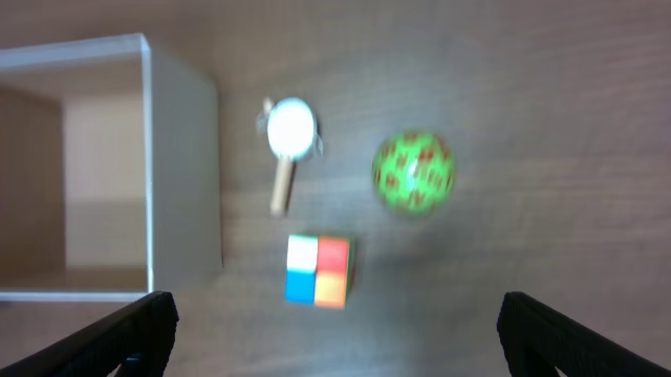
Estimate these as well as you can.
To move the green numbered ball onto the spot of the wooden handle by the shortest path, which way does it go in the image, left or right?
Options: left | right
Answer: left
If a waterline drawn on the image rose steadily from its bottom edge, which of the round white wooden-handled drum or the colour cube at (320, 258) would it reach last?
Options: the colour cube | the round white wooden-handled drum
Answer: the round white wooden-handled drum
To slide the green numbered ball toward the wooden handle, which way do I push it, right or left, from the camera's view?
Options: left | right
Answer: left
